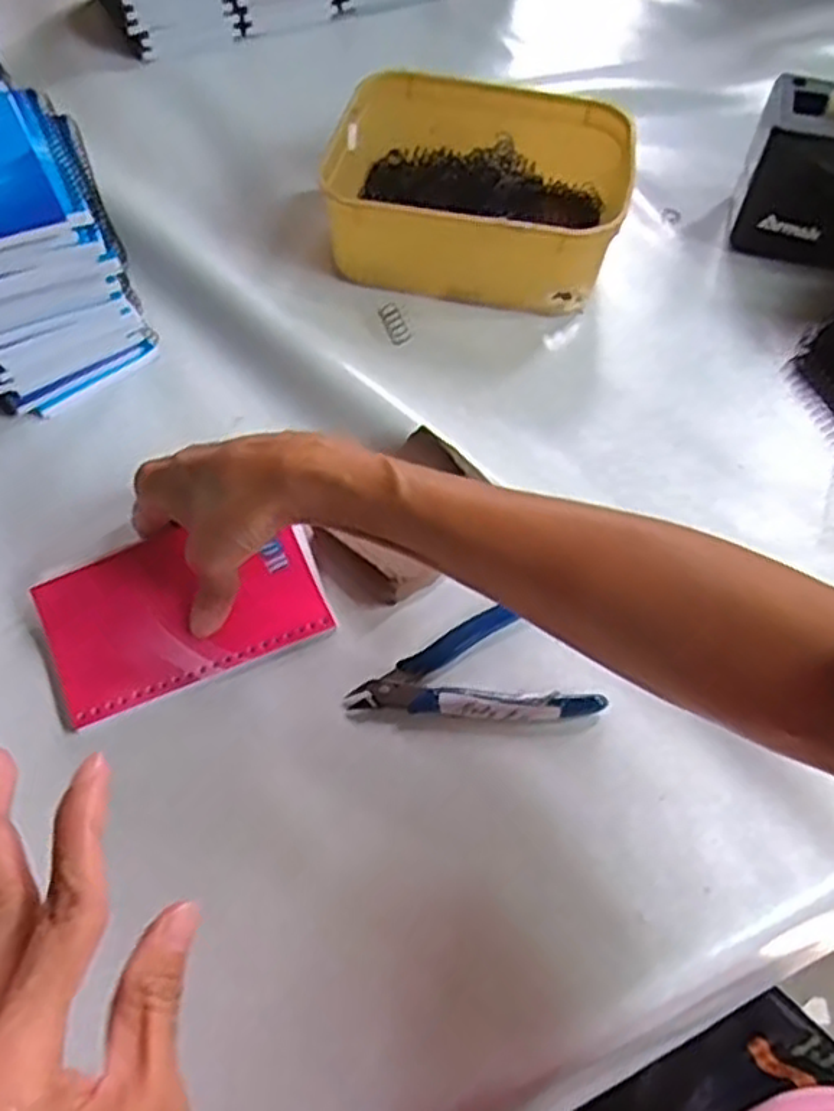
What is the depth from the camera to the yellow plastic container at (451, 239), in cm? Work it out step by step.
Edge pixels: (322, 167), (625, 218)
Real span across the line of sight ≈ 21.1 cm
Span in the image = √((625 − 322)² + (218 − 167)²) = 307 px
Focal length ≈ 870 px
Depth = focal length × real span / span in the image = 870 × 21.1 / 307 = 59.8 cm
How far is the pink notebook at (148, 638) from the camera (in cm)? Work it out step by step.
Edge pixels: (48, 660), (313, 557)
Real span across the line of sight ≈ 14.2 cm
Span in the image = √((313 − 48)² + (660 − 557)²) = 284 px
Depth = focal length × real span / span in the image = 870 × 14.2 / 284 = 43.5 cm
